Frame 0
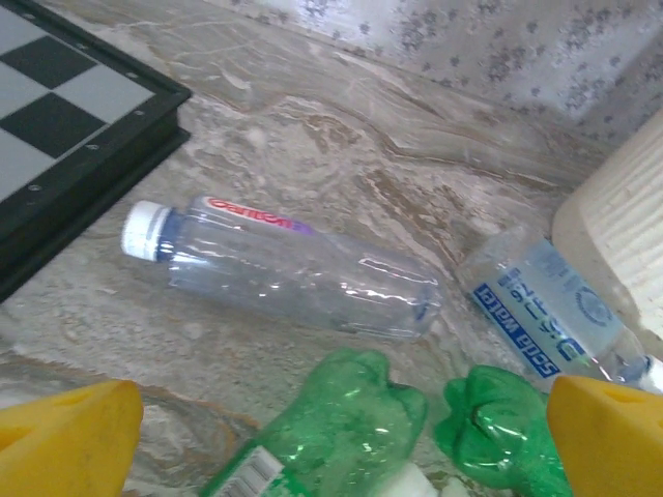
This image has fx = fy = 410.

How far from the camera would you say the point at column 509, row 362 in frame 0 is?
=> approximately 0.292 m
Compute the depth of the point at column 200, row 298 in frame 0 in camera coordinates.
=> approximately 0.246 m
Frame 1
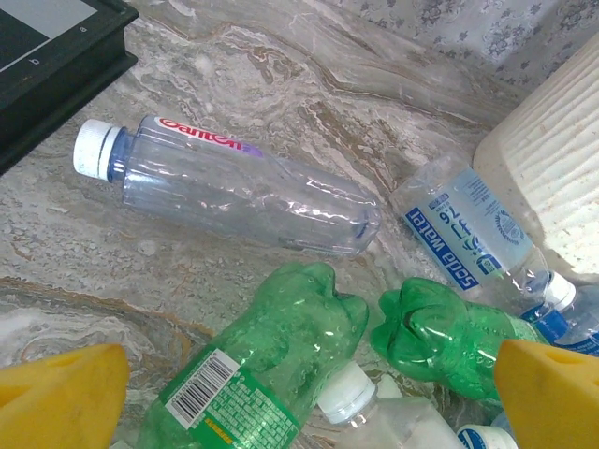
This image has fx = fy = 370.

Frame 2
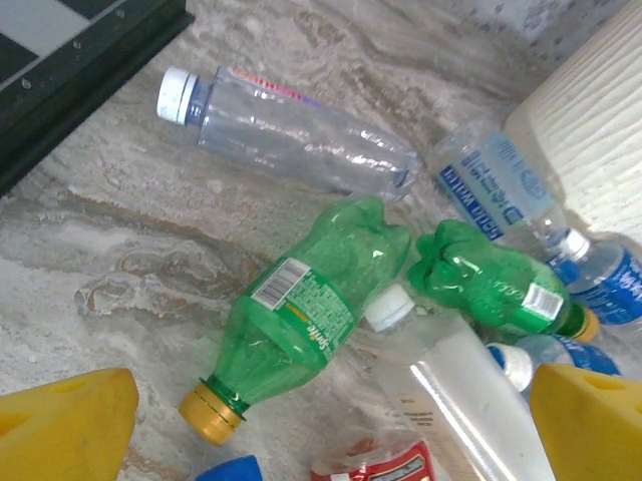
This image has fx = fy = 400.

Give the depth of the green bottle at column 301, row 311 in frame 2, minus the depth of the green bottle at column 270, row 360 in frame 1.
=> 0.034 m
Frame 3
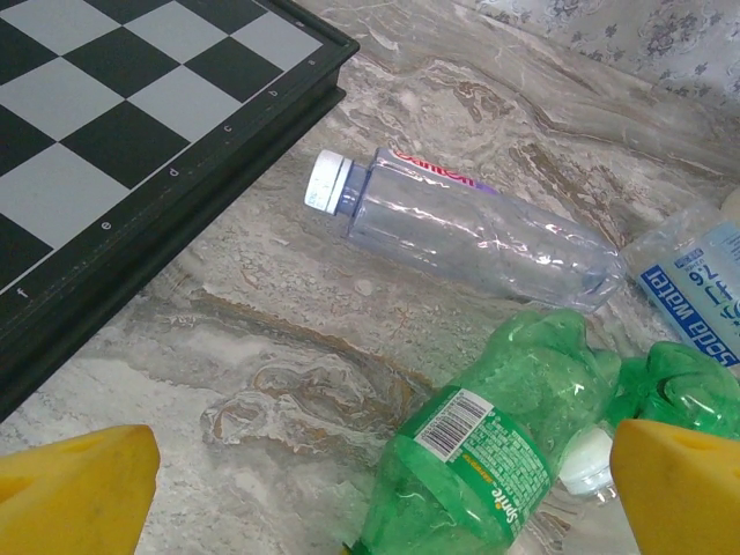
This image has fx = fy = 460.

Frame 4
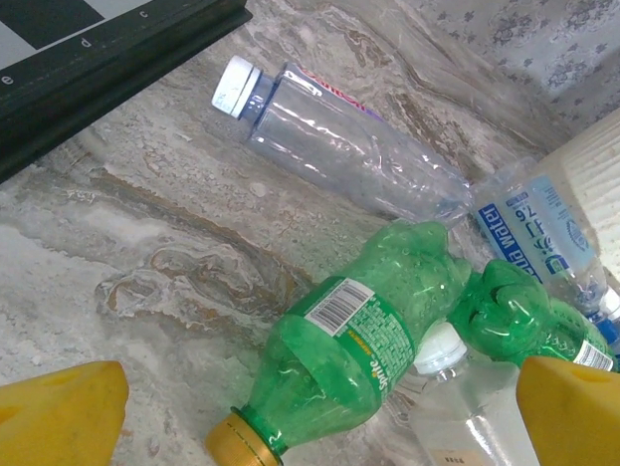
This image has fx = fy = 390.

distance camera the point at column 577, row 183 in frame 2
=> approximately 0.354 m
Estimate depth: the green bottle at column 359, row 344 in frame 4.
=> approximately 0.165 m
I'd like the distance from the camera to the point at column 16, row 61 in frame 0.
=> approximately 0.246 m
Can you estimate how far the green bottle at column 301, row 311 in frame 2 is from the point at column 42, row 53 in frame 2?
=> approximately 0.197 m
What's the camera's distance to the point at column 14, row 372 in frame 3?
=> approximately 0.177 m
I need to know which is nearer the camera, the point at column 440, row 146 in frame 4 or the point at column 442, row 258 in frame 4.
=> the point at column 442, row 258 in frame 4
